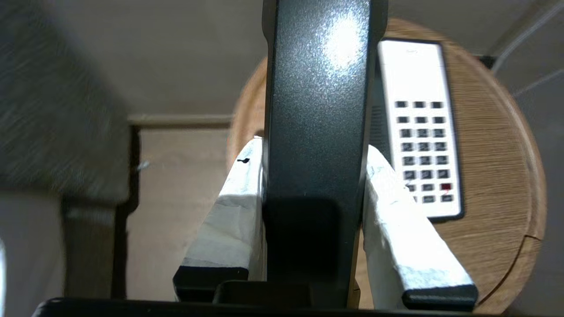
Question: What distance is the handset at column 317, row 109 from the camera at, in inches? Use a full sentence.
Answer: In this image, the depth of the handset at column 317, row 109 is roughly 3.8 in.

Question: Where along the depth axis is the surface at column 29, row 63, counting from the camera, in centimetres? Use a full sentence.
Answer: The camera is separated from the surface at column 29, row 63 by 39.1 cm.

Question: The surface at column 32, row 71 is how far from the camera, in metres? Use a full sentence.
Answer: The surface at column 32, row 71 has a depth from the camera of 0.396 m.

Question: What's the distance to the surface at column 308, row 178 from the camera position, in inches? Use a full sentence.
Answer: From the viewpoint of this photo, the surface at column 308, row 178 is 3.9 in away.

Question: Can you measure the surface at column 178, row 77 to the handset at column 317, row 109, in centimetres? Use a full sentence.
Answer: As the crow flies, the surface at column 178, row 77 to the handset at column 317, row 109 is 65.6 cm.

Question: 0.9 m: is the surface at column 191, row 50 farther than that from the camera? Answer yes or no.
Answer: No

